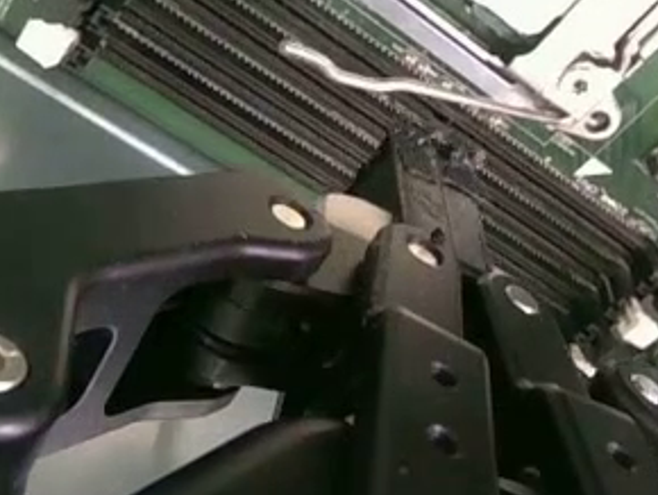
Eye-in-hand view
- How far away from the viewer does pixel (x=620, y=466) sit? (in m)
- 0.09m
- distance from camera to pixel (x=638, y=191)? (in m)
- 0.21m
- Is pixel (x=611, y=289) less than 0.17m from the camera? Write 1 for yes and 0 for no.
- 0
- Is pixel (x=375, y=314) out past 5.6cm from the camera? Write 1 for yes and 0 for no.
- 1
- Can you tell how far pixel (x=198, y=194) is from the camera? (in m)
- 0.11m
